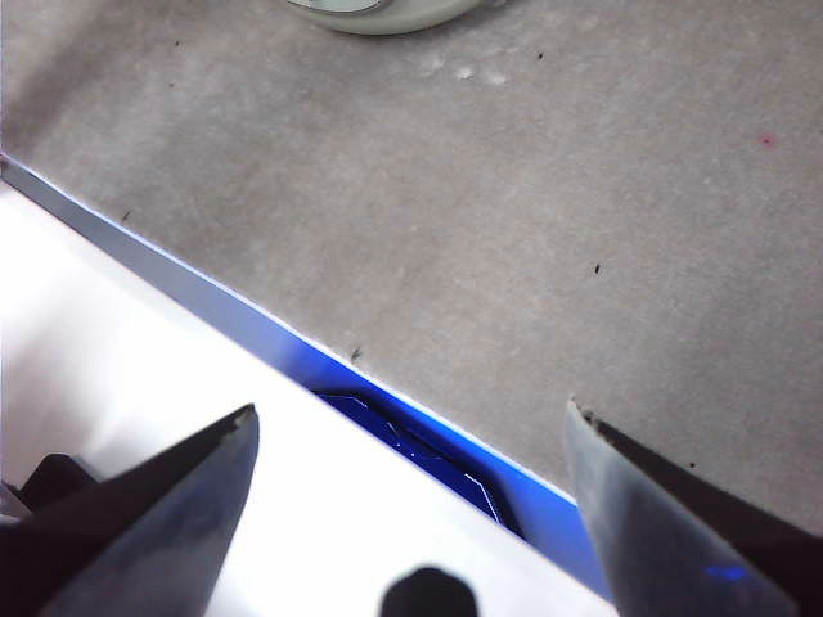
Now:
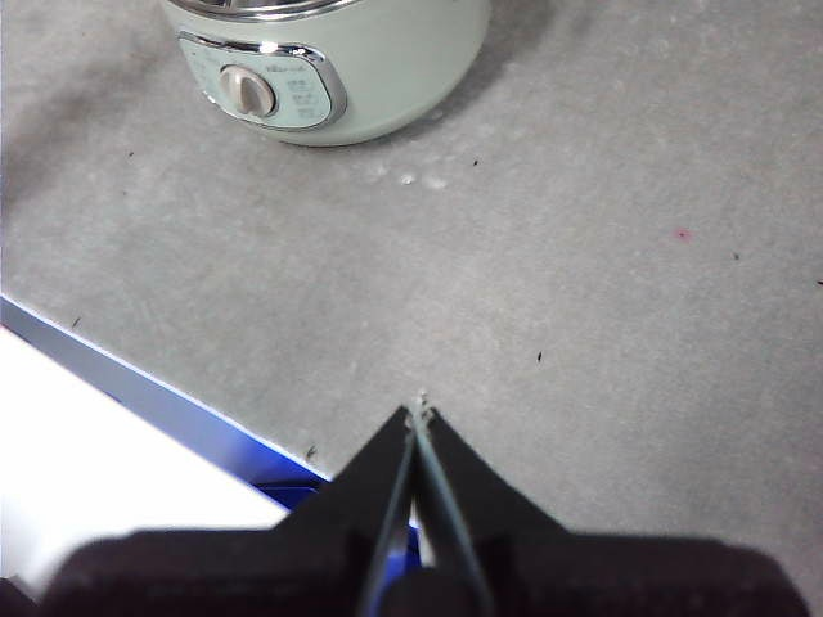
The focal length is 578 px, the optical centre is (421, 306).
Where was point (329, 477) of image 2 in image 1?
[378, 382]
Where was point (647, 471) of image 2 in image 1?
[704, 390]
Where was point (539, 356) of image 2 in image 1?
[597, 268]
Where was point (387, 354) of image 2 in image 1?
[436, 260]
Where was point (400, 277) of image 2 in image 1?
[452, 180]
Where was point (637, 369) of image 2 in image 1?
[703, 285]
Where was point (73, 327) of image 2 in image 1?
[124, 220]
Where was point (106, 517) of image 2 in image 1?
[158, 404]
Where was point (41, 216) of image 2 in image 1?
[89, 107]
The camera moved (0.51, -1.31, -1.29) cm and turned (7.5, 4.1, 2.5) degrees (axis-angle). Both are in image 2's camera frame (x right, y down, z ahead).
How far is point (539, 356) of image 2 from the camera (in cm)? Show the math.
Same point in image 1: (597, 268)
Lens distortion: small
Corrected for the turn = (597, 268) rotated by (-7.5, -4.1, -2.5) degrees = (552, 337)
Parallax in y = 337 − 356 = -19 px
Pixels from centre = 337 − 306 = 31 px
Depth = (focal length × move down − pixels from centre × move ahead) / parallax = (578 × (-1.31) − 31 × (-1.29)) / (-19) = (-757.18 − (-39.99)) / (-19) = -717.19 / (-19) = 37.7 cm
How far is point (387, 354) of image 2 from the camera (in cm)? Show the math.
Same point in image 1: (436, 260)
Lens distortion: small
Corrected for the turn = (436, 260) rotated by (-7.5, -4.1, -2.5) degrees = (394, 336)
Parallax in y = 336 − 354 = -18 px
Pixels from centre = 336 − 306 = 30 px
Depth = (focal length × move down − pixels from centre × move ahead) / parallax = (578 × (-1.31) − 30 × (-1.29)) / (-18) = (-757.18 − (-38.7)) / (-18) = -718.48 / (-18) = 39.9 cm
